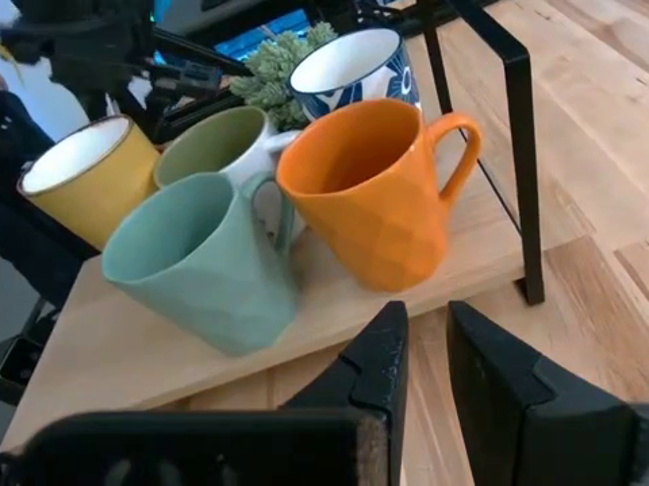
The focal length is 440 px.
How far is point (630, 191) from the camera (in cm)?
33.9
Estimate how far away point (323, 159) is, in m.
0.282
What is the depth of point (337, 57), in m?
0.326
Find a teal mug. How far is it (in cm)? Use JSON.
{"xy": [195, 262], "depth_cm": 22.6}
